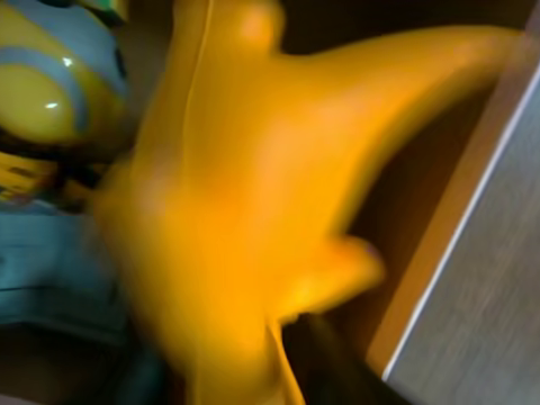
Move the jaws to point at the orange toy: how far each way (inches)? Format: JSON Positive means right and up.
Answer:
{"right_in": 0.1, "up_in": 1.9}
